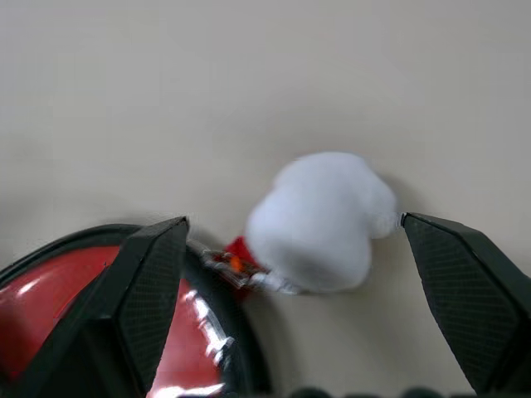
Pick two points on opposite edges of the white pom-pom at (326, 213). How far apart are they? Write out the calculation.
Actual size ≈ 6.1 cm
Edge pixels: (288, 279), (360, 158)
Size in the image = √((360 - 288)² + (279 - 158)²) = 141 px
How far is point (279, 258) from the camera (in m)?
0.140
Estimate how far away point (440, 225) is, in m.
0.085
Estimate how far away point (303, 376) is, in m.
0.139
